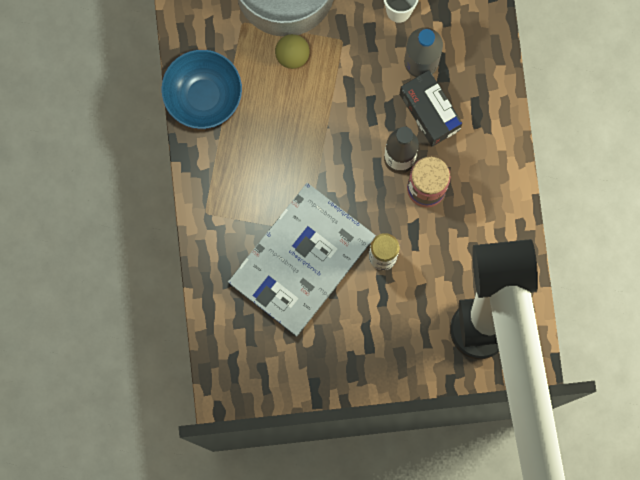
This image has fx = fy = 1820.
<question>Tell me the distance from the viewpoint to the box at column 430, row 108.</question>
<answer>~3.45 m</answer>
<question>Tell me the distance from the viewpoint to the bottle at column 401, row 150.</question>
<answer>~3.33 m</answer>
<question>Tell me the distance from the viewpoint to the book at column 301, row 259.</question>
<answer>~3.45 m</answer>
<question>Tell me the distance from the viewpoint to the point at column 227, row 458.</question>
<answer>~4.05 m</answer>
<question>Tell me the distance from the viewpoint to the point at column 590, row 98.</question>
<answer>~4.16 m</answer>
